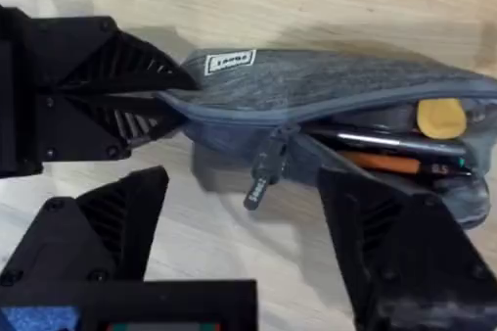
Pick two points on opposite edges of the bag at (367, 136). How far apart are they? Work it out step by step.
True span ≈ 19.7 cm
Opposite edges: (189, 119), (491, 148)
Span in the image = √((491 - 189)² + (148 - 119)²) = 303 px
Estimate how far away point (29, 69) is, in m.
0.21
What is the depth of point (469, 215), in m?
0.22
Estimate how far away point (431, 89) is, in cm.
18.1
